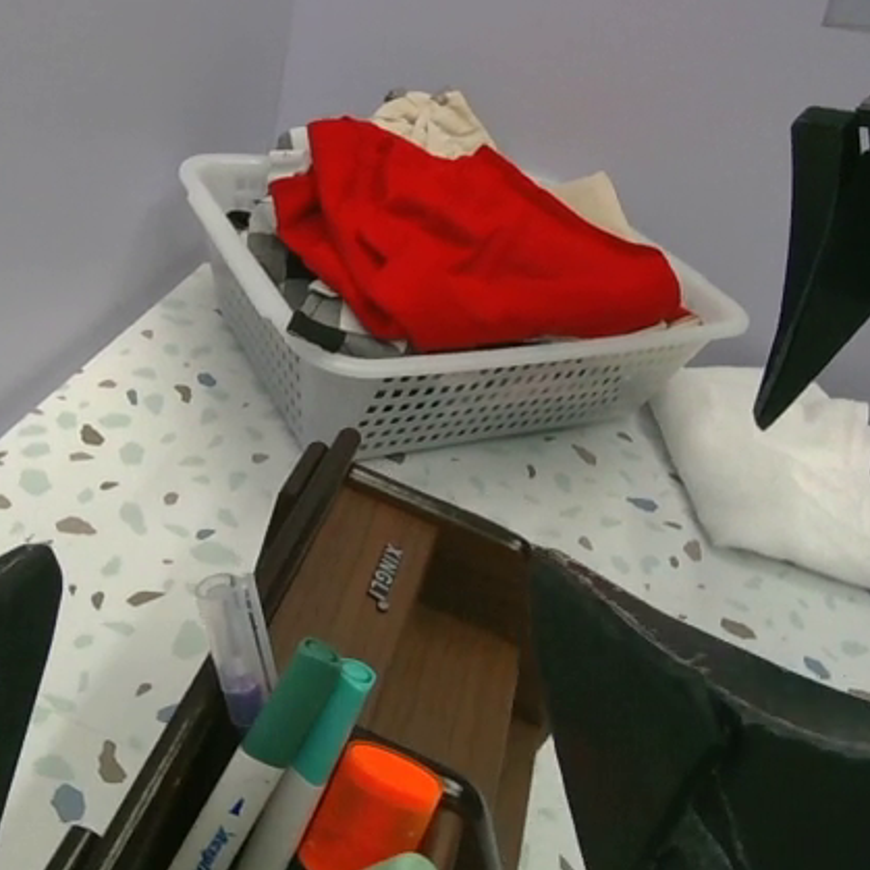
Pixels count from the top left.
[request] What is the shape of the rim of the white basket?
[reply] The rim of the basket is rectangular with rounded corners.
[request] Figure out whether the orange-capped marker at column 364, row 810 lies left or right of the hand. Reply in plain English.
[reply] The answer is right.
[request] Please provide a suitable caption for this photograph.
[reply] A wooden desk organizer holding markers stands before a white basket of fabric on a speckled surface.
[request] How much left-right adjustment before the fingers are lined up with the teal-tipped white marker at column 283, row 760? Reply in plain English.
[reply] 0.4 cm to the left or so.
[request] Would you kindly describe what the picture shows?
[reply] The picture shows a speckled tabletop bearing a white perforated basket filled with cloth, a brown organizer containing pens and markers, and a folded white cloth, with dark gripper parts visible at the edges.
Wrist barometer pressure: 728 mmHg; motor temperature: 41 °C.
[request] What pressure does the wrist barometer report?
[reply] The wrist barometer reports a pressure of 728 mmHg.
